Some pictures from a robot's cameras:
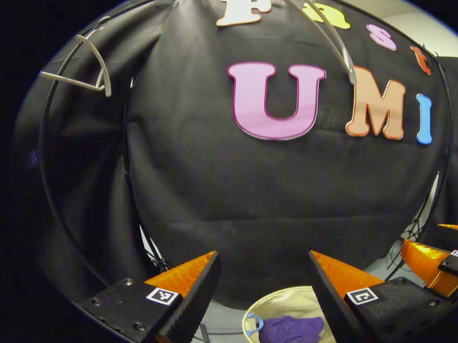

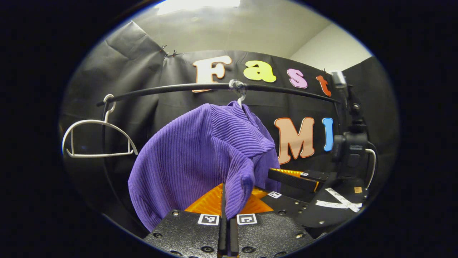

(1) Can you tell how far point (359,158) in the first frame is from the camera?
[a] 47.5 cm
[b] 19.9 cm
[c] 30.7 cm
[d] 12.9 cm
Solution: [a]
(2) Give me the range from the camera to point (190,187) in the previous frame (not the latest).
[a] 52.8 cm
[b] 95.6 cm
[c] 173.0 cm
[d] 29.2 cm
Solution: [a]
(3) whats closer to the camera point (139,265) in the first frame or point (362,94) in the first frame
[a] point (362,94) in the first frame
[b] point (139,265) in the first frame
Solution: [a]
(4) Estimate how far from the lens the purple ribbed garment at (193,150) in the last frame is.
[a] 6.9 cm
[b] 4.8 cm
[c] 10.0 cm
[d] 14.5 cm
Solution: [d]
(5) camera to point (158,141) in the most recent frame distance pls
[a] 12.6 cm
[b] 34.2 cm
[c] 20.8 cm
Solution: [a]
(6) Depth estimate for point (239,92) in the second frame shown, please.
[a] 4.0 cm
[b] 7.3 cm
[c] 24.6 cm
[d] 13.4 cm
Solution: [c]
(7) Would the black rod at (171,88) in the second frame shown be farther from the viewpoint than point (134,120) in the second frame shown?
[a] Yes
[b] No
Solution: [b]
